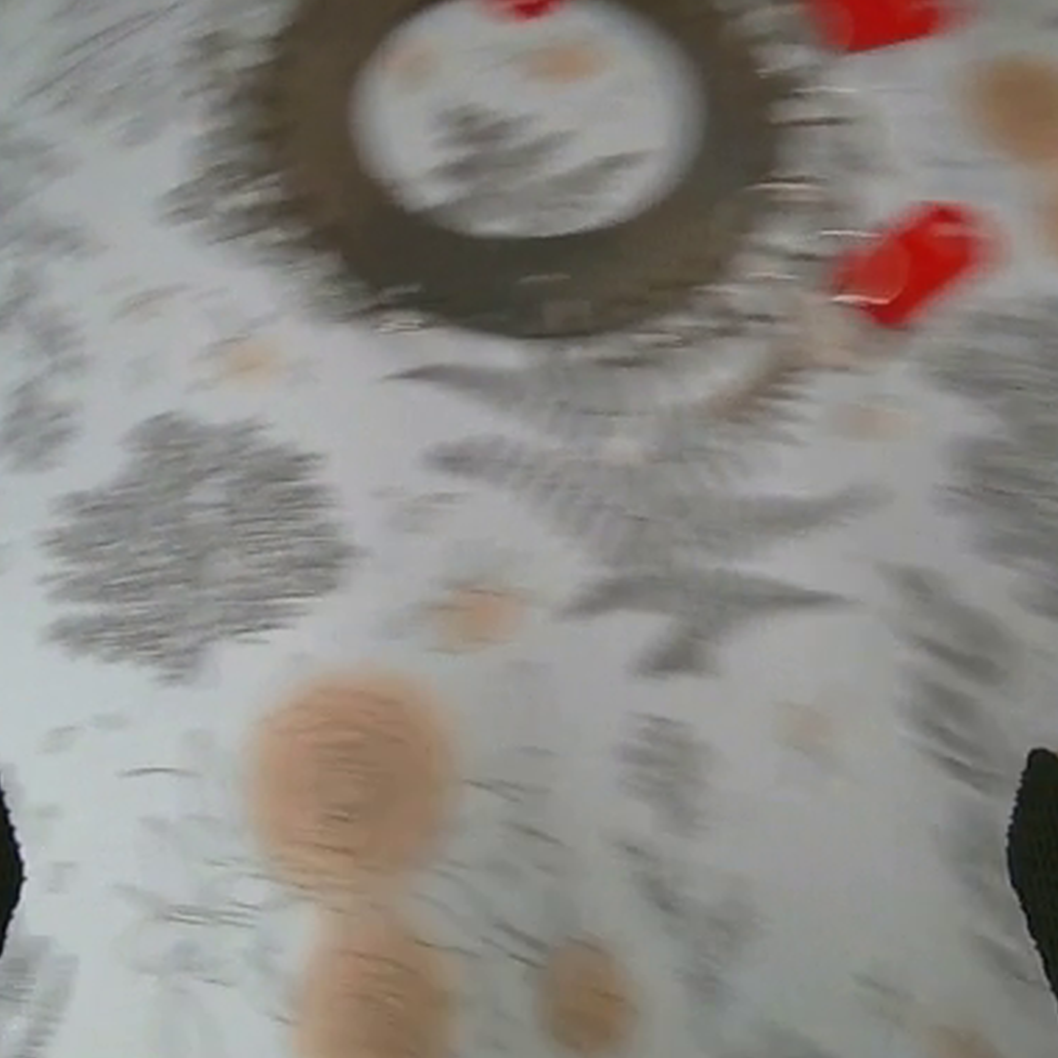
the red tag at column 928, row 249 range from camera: 275 millimetres
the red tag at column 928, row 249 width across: 21 millimetres
